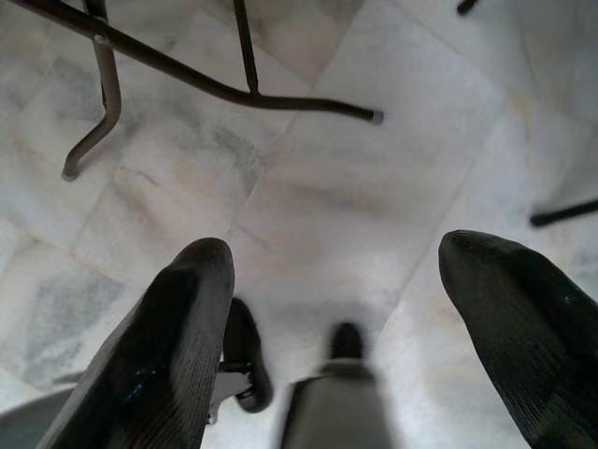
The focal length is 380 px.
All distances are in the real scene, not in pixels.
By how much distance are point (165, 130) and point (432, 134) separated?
50.7 centimetres

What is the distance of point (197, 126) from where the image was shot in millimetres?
734

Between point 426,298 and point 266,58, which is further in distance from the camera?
point 266,58

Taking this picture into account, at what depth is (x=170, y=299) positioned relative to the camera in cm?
6.8

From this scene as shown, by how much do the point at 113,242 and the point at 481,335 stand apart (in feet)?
2.48

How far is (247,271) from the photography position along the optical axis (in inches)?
26.75

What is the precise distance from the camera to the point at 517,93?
0.67 meters

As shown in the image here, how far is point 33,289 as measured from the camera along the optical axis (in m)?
0.74

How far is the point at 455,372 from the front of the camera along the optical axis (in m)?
0.61

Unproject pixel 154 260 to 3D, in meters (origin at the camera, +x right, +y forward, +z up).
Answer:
(-0.271, 0.708, -0.072)

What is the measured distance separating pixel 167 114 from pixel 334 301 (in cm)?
48.8

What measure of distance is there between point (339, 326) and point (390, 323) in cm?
8.5

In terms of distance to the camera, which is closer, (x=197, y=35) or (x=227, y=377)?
(x=227, y=377)

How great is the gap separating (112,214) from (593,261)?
860 mm

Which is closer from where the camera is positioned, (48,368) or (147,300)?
(147,300)

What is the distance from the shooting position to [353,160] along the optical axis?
0.68 m

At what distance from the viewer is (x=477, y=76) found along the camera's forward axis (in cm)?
67.9

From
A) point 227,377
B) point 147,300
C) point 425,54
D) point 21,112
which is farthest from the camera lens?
point 21,112

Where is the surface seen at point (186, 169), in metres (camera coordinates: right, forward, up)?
(-0.216, 0.724, 0.101)

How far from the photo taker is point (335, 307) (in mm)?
650

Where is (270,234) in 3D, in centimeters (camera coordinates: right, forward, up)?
(-5.1, 68.3, -2.2)

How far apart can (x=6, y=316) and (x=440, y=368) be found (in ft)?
2.69

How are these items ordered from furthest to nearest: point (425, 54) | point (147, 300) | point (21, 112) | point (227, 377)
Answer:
1. point (21, 112)
2. point (425, 54)
3. point (227, 377)
4. point (147, 300)
